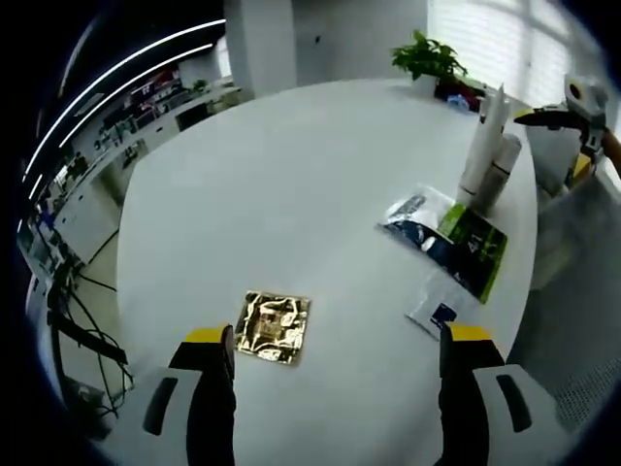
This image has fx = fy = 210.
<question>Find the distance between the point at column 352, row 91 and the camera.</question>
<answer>about 29.6 inches</answer>
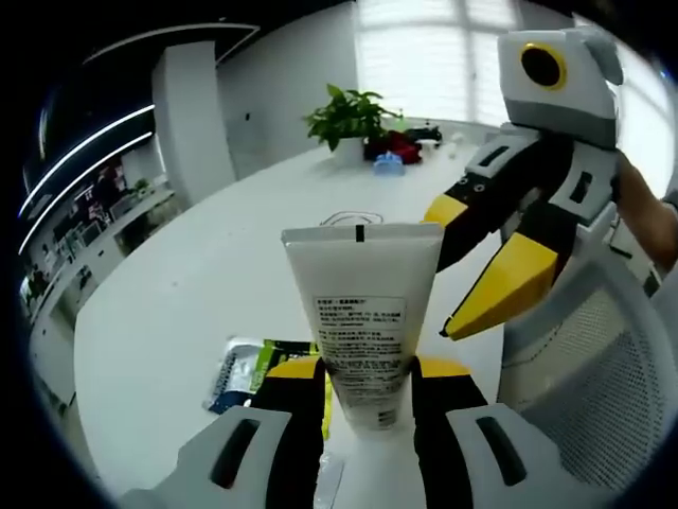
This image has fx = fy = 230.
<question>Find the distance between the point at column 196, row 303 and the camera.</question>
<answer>about 12.6 inches</answer>
